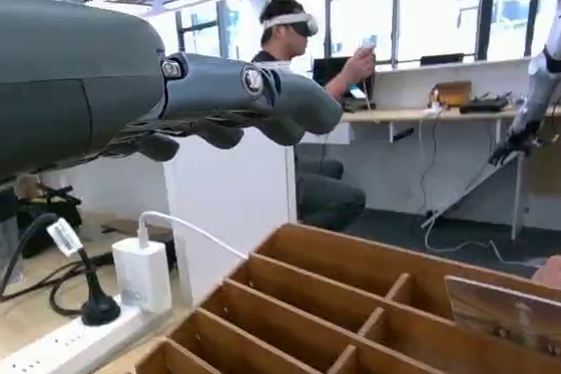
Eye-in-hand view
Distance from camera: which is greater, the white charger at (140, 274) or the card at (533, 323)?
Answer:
the white charger
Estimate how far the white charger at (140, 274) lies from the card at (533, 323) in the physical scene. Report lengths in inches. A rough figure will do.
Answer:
12 in
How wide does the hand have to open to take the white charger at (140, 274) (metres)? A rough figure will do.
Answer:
0.05 m
